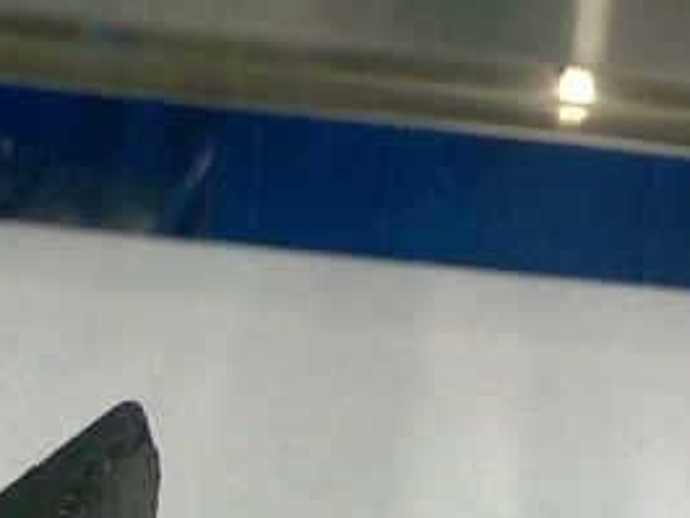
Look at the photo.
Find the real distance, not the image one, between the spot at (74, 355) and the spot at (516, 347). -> 18.1 centimetres.
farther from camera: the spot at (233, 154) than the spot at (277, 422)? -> Yes.
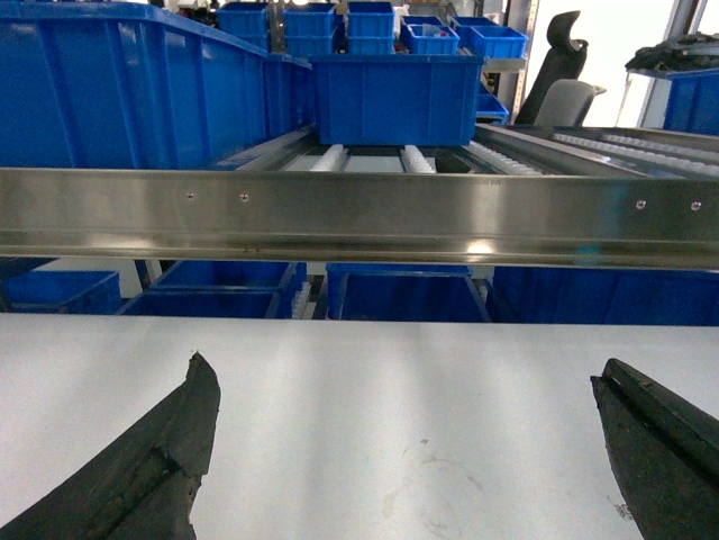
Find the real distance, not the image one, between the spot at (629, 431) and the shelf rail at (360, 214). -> 41.6 centimetres.
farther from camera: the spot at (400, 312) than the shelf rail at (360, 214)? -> Yes.
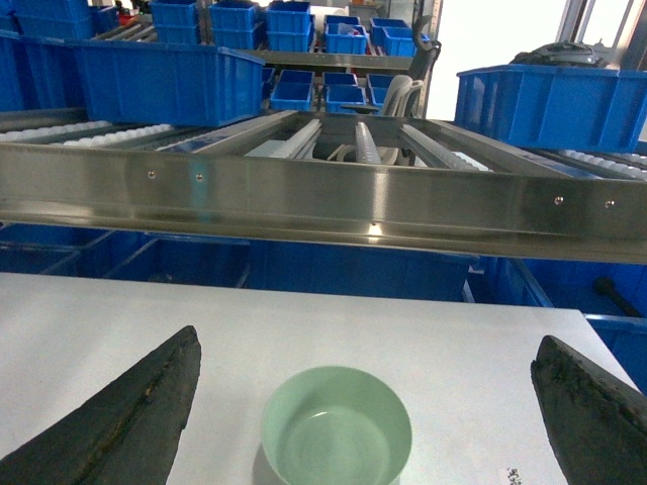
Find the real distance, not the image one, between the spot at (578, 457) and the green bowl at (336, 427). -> 31.5 centimetres.
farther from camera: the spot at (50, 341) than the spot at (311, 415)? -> Yes.
